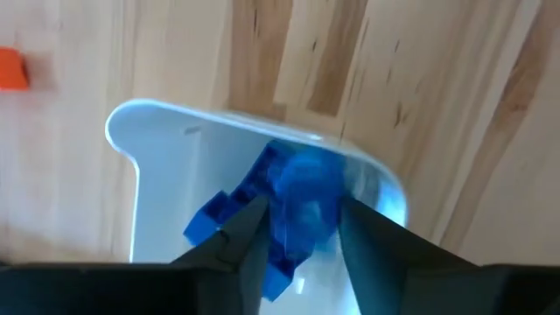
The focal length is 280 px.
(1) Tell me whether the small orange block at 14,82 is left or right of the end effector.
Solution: Looks like left.
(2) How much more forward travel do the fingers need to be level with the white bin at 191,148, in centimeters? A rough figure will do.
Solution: Close to 10 centimeters.
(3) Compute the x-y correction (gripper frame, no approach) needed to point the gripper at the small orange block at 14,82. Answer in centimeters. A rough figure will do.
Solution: Shift 23 centimeters to the left and 4 centimeters up.
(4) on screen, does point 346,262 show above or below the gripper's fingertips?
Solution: In the picture, point 346,262 is below the gripper's fingertips.
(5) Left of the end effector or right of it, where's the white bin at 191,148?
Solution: I'd say left.
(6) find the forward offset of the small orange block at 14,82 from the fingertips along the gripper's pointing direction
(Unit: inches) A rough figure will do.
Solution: It's 5 inches.
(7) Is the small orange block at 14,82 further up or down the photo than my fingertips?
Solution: The small orange block at 14,82 is further up in the photo.
